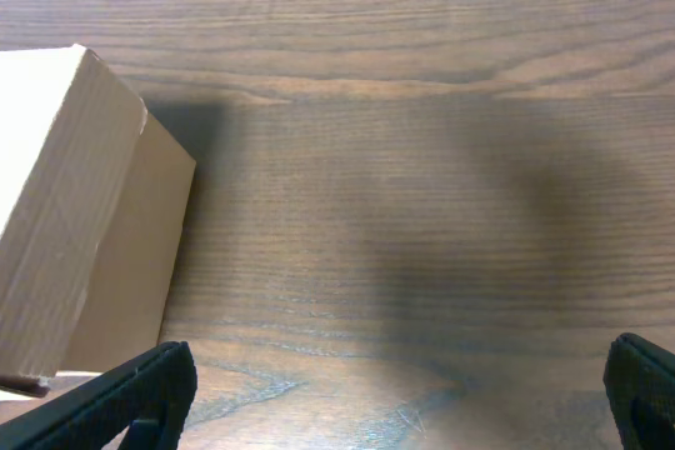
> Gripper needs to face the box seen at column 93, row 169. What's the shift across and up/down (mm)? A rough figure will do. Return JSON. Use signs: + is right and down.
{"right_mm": -121, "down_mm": -23}
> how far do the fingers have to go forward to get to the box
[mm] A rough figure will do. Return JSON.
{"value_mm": 87}
